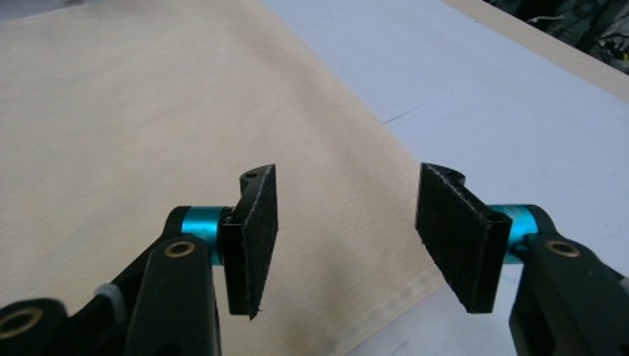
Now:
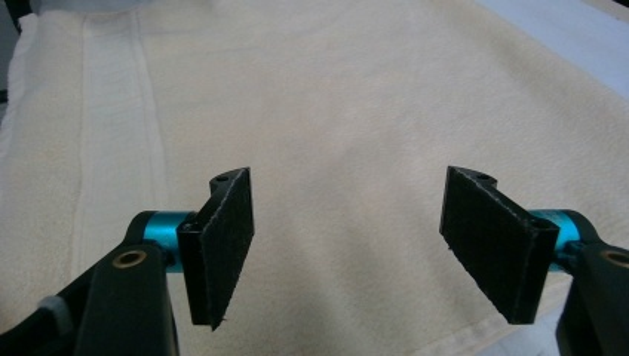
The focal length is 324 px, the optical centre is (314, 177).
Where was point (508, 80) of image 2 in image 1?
[362, 89]
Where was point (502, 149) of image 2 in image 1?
[340, 163]
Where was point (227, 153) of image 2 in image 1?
[41, 195]
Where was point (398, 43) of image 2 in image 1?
[260, 56]
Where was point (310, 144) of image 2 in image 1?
[139, 176]
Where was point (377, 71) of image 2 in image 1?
[230, 89]
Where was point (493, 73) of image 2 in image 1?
[349, 82]
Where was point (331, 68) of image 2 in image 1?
[182, 89]
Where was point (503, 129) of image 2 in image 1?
[346, 142]
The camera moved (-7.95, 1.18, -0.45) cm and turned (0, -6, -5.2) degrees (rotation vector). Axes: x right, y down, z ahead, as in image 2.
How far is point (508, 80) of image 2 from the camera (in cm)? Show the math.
In image 1: (362, 89)
Lens distortion: small
With the camera's turn undone = (362, 89) rotated by (0, 6, 5.2) degrees = (405, 93)
Disparity in x = 405 - 508 = -103 px
Pixels from centre = 405 - 314 = 91 px
Depth = (focal length * move right - pixels from centre * move ahead) / disparity = (324 * (-7.95) - 91 * (-0.45)) / (-103) = (-2575.8 - (-40.95)) / (-103) = -2534.85 / (-103) = 24.6 cm
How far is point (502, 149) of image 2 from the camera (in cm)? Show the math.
In image 1: (340, 163)
Lens distortion: small
With the camera's turn undone = (340, 163) rotated by (0, 6, 5.2) degrees = (376, 167)
Disparity in x = 376 - 502 = -126 px
Pixels from centre = 376 - 314 = 62 px
Depth = (focal length * move right - pixels from centre * move ahead) / disparity = (324 * (-7.95) - 62 * (-0.45)) / (-126) = (-2575.8 - (-27.9)) / (-126) = -2547.9 / (-126) = 20.2 cm
